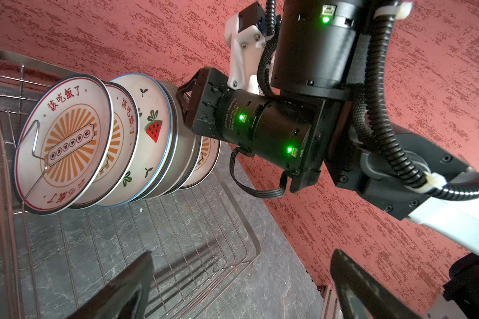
For reaching the dish rack at pixel (56, 256), does the orange-sunburst white plate at pixel (72, 112) go up or down in the picture?
down

Horizontal centring check: should the dish rack at pixel (56, 256) move left or right, with the camera held still?
right

Based on the image, should the gripper go left or right to approach the orange-sunburst white plate at pixel (72, 112)?
left

